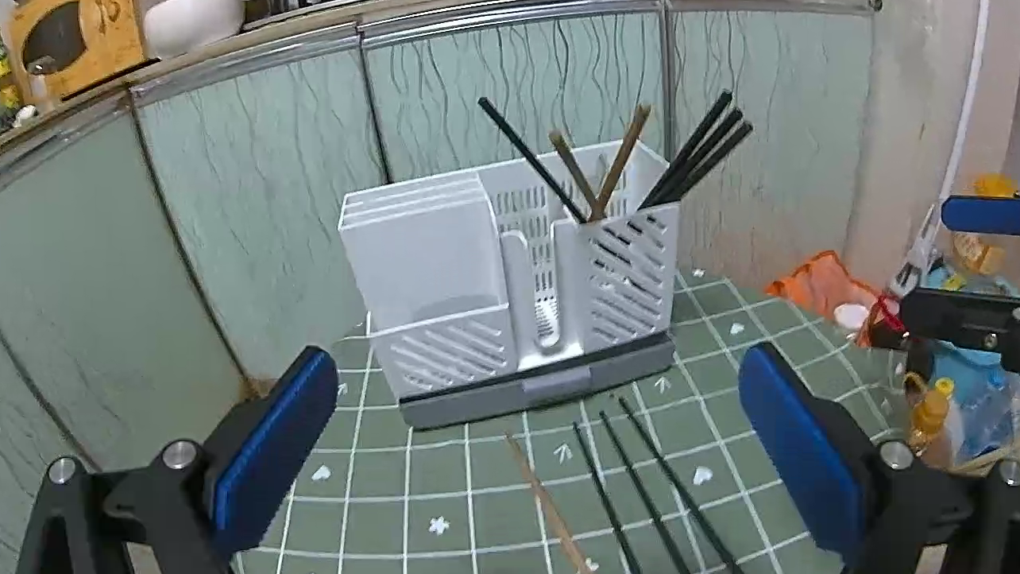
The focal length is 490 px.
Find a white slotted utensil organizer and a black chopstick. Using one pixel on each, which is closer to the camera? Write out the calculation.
White slotted utensil organizer: at (479, 277), depth ≈ 34.2 cm
Black chopstick: at (704, 524), depth ≈ 27.1 cm
Comparison: 27.1 < 34.2
Closer: black chopstick
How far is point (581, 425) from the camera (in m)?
0.368
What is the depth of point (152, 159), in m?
0.668
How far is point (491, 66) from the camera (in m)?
0.685
